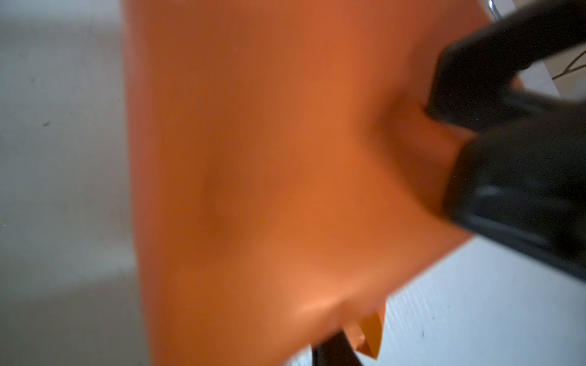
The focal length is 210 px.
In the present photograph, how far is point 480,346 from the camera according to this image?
0.490 ft

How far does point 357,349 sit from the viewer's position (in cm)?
9.1

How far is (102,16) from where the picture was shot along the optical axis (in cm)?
10.0

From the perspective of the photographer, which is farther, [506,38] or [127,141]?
[127,141]

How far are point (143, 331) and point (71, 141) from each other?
7.7cm

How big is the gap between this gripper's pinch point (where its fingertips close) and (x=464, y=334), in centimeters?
14.4

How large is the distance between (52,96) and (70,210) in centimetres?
4.6

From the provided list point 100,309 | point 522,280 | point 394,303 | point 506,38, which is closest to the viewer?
point 506,38

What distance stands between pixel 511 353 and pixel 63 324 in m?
0.280

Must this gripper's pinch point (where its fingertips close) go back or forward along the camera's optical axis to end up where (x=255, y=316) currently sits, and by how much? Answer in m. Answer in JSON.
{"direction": "back", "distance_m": 0.047}

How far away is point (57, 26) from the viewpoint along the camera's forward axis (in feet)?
0.299

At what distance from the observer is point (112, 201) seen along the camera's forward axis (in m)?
0.084

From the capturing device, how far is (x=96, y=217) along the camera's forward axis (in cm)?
8.1

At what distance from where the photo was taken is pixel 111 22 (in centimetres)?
10.1

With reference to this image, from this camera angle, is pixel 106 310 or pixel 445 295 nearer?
pixel 106 310

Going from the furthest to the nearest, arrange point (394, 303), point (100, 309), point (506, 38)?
1. point (394, 303)
2. point (100, 309)
3. point (506, 38)

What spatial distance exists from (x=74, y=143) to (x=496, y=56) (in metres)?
0.142

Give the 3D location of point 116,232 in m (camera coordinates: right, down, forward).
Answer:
(-0.071, 0.019, 0.083)

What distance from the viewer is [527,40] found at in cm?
4.3

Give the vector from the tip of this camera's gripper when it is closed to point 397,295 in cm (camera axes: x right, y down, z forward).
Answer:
(6.8, 1.7, 3.7)

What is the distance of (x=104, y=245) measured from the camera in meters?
0.080

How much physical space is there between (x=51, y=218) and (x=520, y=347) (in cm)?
31.3

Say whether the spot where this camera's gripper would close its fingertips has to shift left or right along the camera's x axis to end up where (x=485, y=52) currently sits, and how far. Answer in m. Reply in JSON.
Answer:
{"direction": "right", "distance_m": 0.045}

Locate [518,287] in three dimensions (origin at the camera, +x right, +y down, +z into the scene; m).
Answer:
(0.206, 0.089, 0.186)

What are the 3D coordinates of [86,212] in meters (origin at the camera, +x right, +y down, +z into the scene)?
(-0.081, 0.011, 0.080)

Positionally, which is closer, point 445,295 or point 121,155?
point 121,155

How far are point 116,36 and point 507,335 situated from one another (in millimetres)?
324
